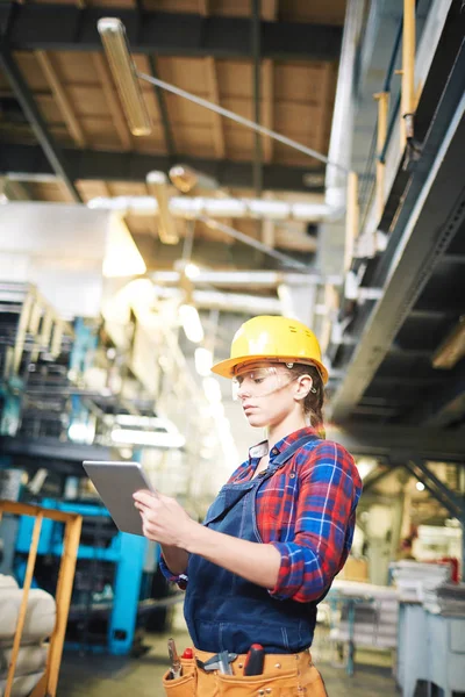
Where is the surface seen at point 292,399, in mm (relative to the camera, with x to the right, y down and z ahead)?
(182, 154, 1978)

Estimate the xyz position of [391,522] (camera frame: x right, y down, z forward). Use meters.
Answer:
(3.70, 4.05, 15.12)

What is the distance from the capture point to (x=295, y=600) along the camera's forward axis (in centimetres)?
152

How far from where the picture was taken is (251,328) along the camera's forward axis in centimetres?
207

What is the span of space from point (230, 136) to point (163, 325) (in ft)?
14.0

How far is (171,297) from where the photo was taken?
604 inches

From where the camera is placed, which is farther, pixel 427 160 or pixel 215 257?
pixel 215 257

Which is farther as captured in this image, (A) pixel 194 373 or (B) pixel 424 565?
(A) pixel 194 373

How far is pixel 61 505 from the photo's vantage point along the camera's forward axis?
27.6 feet

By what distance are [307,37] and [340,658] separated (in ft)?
28.8

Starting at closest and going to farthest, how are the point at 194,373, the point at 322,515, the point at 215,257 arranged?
the point at 322,515, the point at 215,257, the point at 194,373

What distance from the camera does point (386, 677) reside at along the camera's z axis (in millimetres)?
8422

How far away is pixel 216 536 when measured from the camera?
146 cm

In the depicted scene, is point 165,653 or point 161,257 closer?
point 165,653

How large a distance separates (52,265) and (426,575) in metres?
5.83

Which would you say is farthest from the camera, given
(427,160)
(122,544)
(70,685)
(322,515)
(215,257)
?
(215,257)

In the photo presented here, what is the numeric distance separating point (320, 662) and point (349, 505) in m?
8.32

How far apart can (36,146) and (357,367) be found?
9094 mm

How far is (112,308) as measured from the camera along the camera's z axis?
7.55 m

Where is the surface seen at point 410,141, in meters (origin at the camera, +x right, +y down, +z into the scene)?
(0.86, -0.99, 3.11)

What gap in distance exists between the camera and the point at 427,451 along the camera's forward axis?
820cm

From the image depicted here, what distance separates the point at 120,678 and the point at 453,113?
5865mm

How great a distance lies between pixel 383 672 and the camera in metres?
8.86
